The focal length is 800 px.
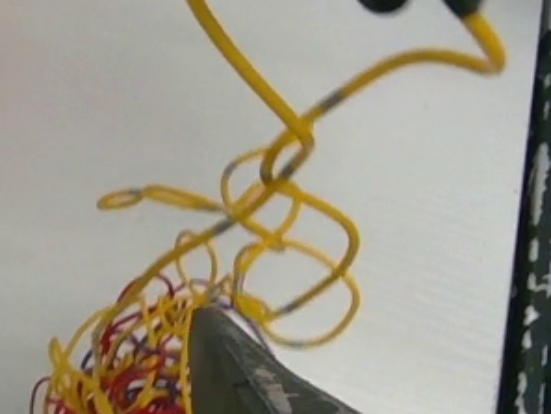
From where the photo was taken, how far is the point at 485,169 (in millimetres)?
432

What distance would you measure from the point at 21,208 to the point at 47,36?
0.11m

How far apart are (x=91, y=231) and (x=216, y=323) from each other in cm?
25.2

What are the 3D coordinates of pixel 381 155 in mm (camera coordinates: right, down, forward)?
(50, -26, 424)

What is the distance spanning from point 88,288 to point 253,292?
0.08 m

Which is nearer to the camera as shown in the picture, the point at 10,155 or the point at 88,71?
the point at 10,155

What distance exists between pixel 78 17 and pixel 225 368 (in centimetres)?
35.6

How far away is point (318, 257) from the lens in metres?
0.39

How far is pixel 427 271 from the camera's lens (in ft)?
1.31

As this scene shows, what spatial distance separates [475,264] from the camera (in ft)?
1.33

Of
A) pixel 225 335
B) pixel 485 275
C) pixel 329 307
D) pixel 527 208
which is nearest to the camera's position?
pixel 225 335

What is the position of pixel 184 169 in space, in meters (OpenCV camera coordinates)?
(-0.046, -0.018, 0.397)

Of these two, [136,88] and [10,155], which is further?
[136,88]

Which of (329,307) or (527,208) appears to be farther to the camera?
(527,208)

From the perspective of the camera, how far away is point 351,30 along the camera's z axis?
18.03 inches

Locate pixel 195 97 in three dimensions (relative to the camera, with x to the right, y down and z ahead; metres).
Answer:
(-0.042, -0.057, 0.418)

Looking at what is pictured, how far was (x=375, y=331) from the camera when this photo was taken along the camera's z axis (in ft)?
1.24

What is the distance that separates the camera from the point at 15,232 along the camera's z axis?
36.3 centimetres

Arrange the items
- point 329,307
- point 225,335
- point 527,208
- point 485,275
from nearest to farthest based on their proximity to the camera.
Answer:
point 225,335 < point 329,307 < point 485,275 < point 527,208

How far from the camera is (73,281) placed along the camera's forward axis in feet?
1.18

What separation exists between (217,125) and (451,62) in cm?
12.1

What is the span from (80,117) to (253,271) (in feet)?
0.38

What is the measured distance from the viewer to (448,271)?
15.78 inches
